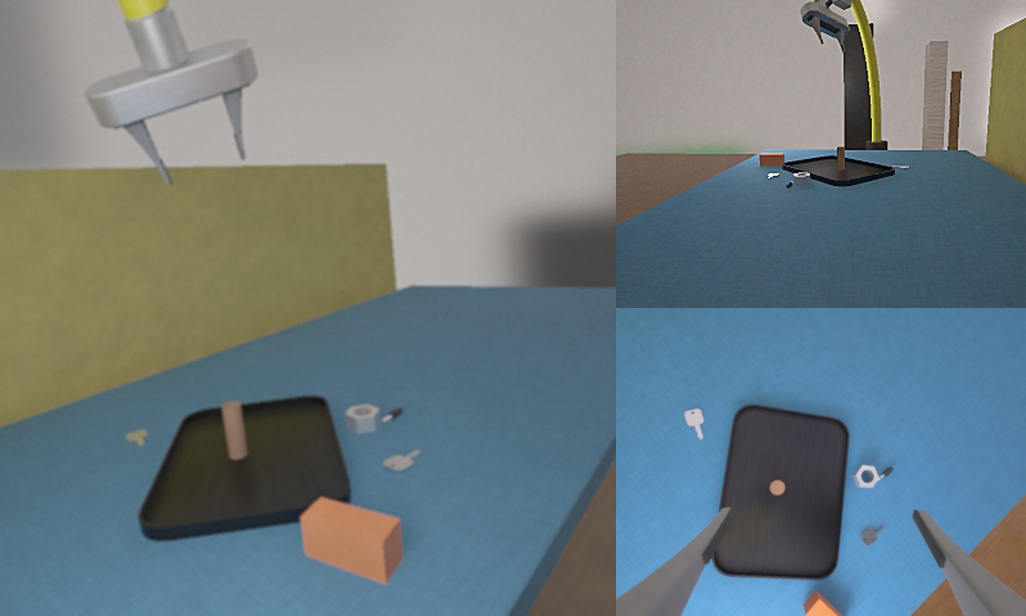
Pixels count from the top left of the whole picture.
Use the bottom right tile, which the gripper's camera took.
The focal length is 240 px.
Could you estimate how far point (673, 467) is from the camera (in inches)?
15.56

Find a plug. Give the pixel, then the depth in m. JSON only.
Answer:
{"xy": [886, 472], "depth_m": 0.458}

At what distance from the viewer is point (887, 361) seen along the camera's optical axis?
1.623 ft

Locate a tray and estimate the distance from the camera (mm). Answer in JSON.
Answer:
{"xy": [794, 516], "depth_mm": 422}

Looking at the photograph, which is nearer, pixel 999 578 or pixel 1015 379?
pixel 1015 379

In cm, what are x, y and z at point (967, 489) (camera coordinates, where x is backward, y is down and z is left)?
(-50.1, 5.7, -30.0)

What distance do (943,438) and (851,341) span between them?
26.9cm

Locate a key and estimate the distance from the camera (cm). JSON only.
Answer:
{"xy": [870, 535], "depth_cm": 44.5}

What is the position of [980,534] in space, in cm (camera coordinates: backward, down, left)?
(-49.7, 14.6, -32.5)

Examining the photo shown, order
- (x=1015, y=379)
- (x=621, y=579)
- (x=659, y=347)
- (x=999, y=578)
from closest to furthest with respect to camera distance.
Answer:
(x=621, y=579)
(x=659, y=347)
(x=1015, y=379)
(x=999, y=578)

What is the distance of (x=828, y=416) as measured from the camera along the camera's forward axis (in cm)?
44.2

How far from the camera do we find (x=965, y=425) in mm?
517

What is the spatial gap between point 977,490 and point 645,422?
2.058 feet

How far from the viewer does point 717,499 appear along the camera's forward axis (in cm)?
40.3

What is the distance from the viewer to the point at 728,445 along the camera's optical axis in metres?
0.416

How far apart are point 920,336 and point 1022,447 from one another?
1.085 feet

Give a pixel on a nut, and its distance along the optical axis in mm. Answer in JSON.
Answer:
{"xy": [871, 474], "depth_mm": 452}

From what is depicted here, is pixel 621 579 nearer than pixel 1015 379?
Yes

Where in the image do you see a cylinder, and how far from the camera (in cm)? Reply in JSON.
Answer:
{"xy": [777, 488], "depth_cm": 36.0}

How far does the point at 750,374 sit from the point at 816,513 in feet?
0.896

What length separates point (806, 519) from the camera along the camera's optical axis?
1.398 feet

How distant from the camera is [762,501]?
414 mm
